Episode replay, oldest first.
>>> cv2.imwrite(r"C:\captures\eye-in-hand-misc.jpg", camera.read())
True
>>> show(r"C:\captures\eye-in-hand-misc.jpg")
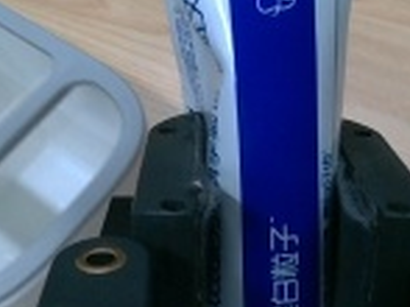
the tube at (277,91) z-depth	8.0cm
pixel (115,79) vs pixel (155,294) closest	Pixel (155,294)
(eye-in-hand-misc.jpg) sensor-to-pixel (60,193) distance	15.8cm
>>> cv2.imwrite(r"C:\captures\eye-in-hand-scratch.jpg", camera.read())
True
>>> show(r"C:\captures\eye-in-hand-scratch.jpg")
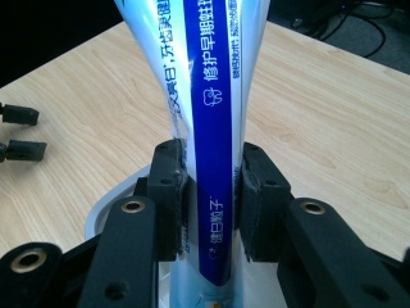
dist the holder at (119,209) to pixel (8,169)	33.0cm
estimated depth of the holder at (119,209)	6.9cm
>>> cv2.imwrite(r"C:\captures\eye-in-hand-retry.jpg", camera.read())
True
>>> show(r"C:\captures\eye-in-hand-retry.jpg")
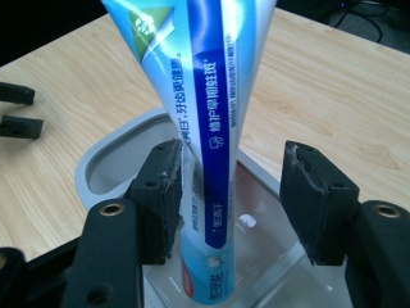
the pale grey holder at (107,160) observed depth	16.4cm
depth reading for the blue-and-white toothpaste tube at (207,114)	9.5cm
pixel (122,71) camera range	38.9cm
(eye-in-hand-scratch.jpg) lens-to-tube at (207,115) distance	8.0cm
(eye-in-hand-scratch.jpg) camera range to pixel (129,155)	31.8cm
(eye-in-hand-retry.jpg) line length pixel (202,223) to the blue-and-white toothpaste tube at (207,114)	4.0cm
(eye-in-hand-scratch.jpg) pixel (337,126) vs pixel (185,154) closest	Pixel (185,154)
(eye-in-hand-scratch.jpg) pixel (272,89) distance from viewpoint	36.4cm
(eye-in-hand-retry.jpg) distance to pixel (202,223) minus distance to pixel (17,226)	-16.0cm
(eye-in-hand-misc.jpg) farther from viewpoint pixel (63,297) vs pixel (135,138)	Pixel (135,138)
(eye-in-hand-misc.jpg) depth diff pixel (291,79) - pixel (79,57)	-9.5cm
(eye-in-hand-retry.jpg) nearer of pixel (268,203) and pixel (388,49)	Pixel (268,203)
